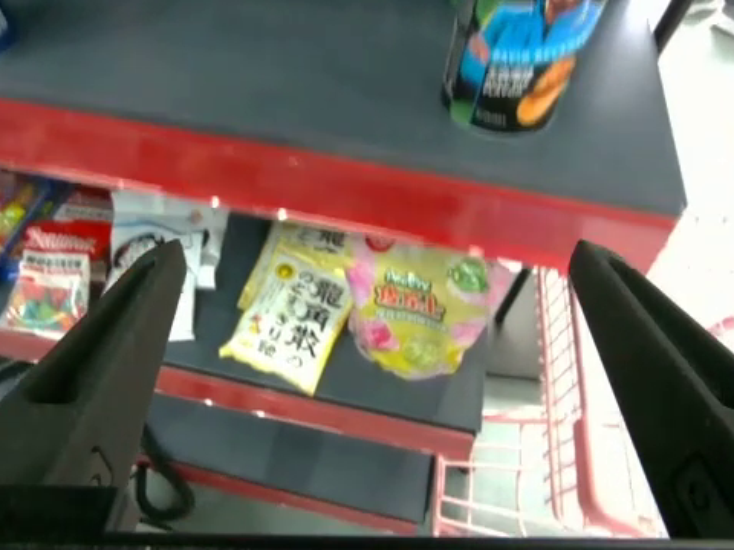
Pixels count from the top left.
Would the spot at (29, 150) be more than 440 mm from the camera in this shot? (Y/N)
N

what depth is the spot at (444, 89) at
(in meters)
0.28 m

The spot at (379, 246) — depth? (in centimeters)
53 cm

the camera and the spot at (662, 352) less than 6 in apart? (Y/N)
Y

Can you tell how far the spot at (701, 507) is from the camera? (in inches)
3 in

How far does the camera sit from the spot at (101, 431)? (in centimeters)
8 cm

